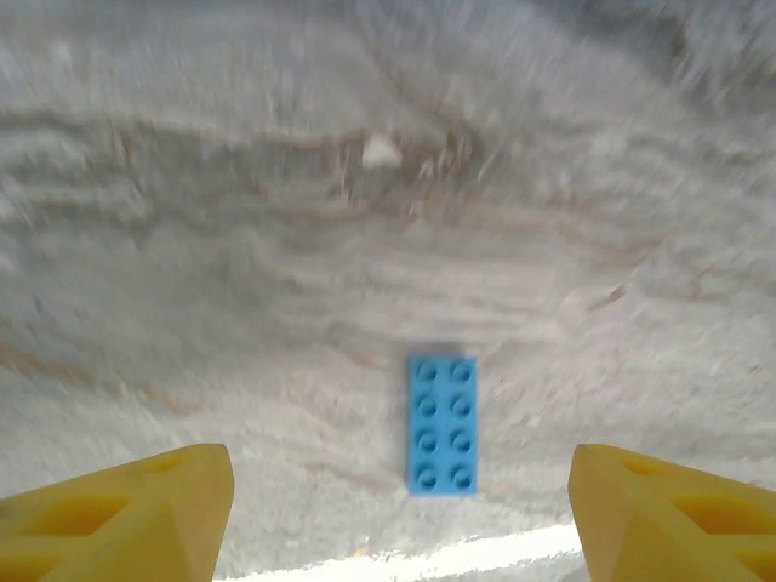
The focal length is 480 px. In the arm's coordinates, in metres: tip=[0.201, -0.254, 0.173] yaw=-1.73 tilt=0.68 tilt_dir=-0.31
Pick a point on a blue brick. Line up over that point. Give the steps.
Blue brick: pixel (443, 381)
Going straight down, the gripper lands at: (366, 429)
Error right in the picture ≈ 0.036 m
Error up in the picture ≈ 0.022 m
Picture right, in the arm's axes = (cos(yaw), sin(yaw)) = (cos(-1.73), sin(-1.73)) = (-0.159, -0.987)
Picture up, in the arm's axes = (-sin(yaw), cos(yaw)) = (0.987, -0.159)
Move = error right × picture right + error up × picture up = 0.036 × (-0.159, -0.987) + 0.022 × (0.987, -0.159) = (0.016, -0.039) m
Target = tip + move = (0.201, -0.254) + (0.016, -0.039) = (0.217, -0.293) m
Distance to move = √(0.016² + (-0.039)²) = 0.042 m
Lined up already (within 0.02 m)? 0.042 ≥ 0.02, so no
